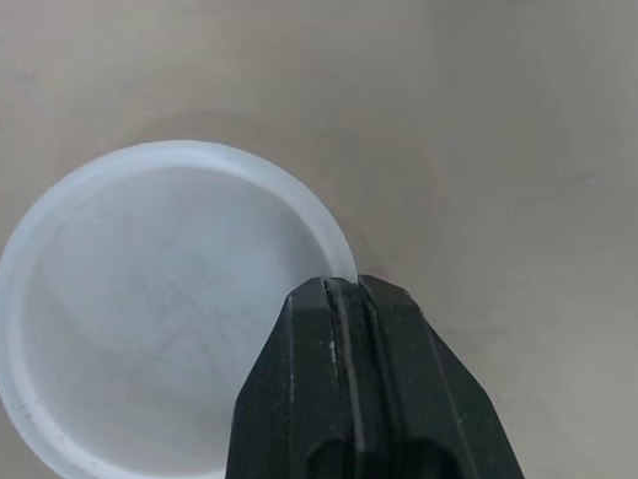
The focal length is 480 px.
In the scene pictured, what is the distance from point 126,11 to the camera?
0.342ft

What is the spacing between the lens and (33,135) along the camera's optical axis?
104mm

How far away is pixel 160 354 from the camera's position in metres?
0.10

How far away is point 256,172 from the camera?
0.10 m

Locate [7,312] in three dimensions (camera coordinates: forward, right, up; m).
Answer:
(0.092, -0.062, -0.014)

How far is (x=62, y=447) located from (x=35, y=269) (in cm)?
3.6

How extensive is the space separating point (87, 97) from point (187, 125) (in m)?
0.02

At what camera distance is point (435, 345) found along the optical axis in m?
0.07

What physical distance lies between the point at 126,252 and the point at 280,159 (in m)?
0.04

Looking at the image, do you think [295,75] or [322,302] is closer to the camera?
[322,302]

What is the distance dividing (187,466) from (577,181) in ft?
0.34

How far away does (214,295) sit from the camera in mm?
105

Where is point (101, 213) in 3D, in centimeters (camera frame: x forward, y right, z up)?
(9.8, -4.5, 0.6)

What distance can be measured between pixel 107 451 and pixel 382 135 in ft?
0.28

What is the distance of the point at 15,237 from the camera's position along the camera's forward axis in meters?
0.09

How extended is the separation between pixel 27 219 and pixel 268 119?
5.2 cm

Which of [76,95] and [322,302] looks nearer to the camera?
[322,302]

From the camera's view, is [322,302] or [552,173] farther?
[552,173]

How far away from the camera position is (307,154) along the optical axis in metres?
0.10

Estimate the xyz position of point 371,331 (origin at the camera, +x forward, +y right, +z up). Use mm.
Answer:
(70, 8, -13)

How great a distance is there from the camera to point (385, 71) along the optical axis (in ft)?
0.34
